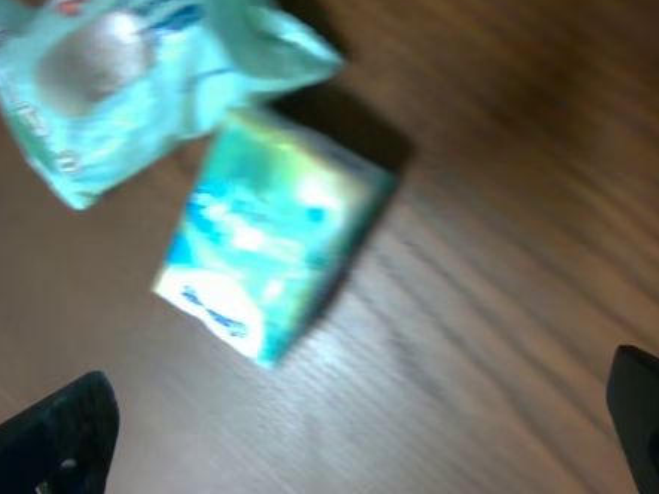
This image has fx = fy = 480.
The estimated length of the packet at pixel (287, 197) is 73 millimetres.
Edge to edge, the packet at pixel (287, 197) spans 52 millimetres.
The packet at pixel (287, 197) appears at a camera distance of 142 millimetres.
